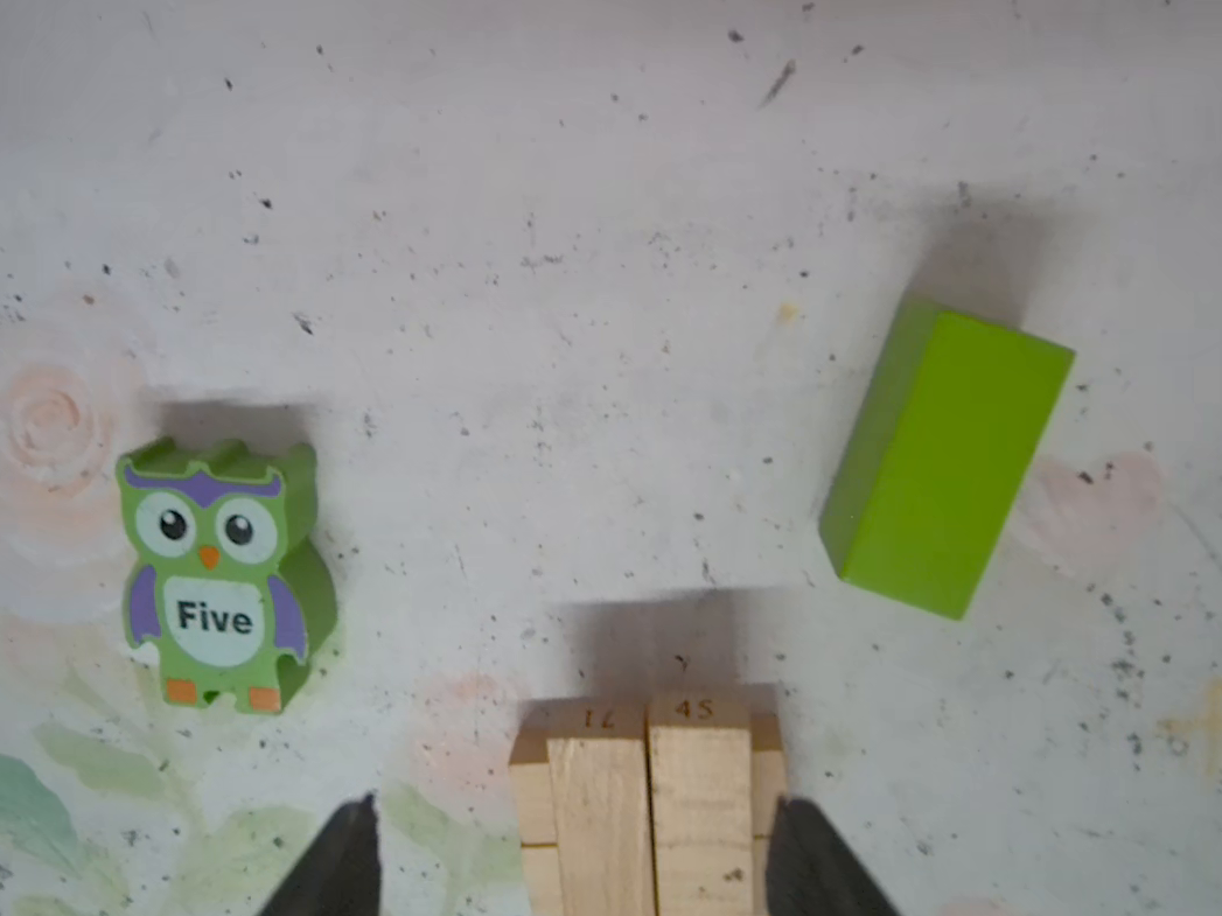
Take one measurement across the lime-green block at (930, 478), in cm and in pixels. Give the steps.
Physical size ≈ 5.9 cm
Edge pixels: (887, 596), (988, 325)
Size in pixels = √((988 - 887)² + (596 - 325)²) = 289 px
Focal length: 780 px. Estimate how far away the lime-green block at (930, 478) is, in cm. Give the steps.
Depth = focal length · physical size / size in pixels = 780 · 5.9 / 289 = 15.9 cm
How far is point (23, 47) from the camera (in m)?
0.206
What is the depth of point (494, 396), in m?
0.210
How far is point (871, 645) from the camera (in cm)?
21.1
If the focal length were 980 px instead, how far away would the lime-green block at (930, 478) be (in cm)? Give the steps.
Depth = focal length · physical size / size in pixels = 980 · 5.9 / 289 = 20.0 cm
